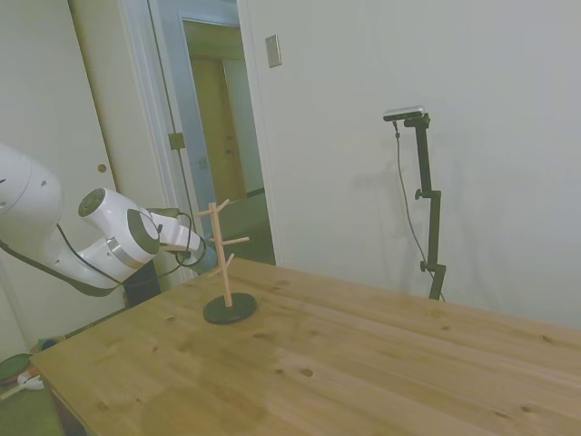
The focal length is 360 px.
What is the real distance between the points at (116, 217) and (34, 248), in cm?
15.7
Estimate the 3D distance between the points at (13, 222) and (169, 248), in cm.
41.3
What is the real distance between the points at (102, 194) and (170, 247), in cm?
22.8
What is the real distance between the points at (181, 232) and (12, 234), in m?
0.35
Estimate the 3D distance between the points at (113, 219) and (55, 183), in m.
0.17
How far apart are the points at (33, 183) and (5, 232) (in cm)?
8.8
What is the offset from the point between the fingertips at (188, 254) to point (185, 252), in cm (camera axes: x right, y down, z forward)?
0.1, -1.1, -3.1
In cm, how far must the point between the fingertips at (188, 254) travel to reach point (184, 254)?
3.5
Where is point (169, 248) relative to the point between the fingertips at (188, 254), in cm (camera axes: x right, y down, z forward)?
-1.5, -2.8, -11.4
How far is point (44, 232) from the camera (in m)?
0.54
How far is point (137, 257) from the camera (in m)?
0.69
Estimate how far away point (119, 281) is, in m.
0.71
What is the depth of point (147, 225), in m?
0.72
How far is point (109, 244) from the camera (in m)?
0.68
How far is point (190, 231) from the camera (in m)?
0.85
